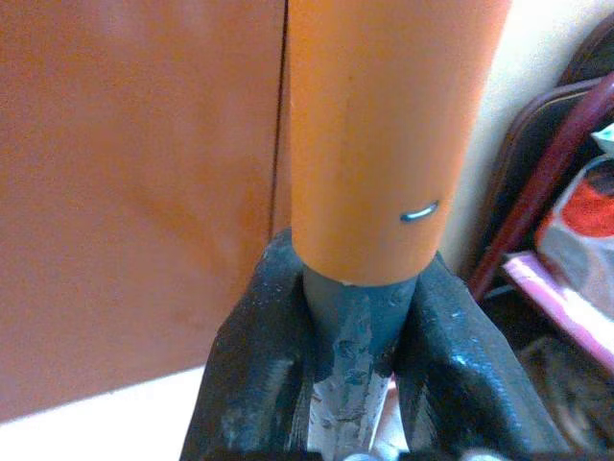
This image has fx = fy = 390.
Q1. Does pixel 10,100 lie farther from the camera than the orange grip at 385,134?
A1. Yes

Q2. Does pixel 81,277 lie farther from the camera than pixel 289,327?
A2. Yes

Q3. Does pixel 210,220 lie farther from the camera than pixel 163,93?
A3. Yes

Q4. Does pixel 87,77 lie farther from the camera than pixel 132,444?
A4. No

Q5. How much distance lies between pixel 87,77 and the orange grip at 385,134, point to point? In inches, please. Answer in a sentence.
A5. It comes to 19.1 inches.

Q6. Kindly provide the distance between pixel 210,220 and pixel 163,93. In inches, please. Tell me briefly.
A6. About 8.4 inches.

